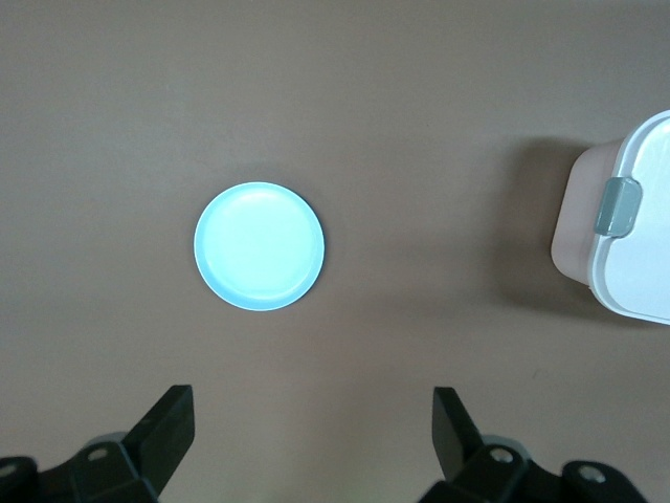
> Checking: how far is the surface at 420,420 from my camera right now?
~64.6 cm.
> Which is the more distant of the surface at 600,278 and the surface at 105,279?
The surface at 105,279.
> Is the surface at 114,191 less than 30 cm away from where the picture was taken? Yes or no?
No.
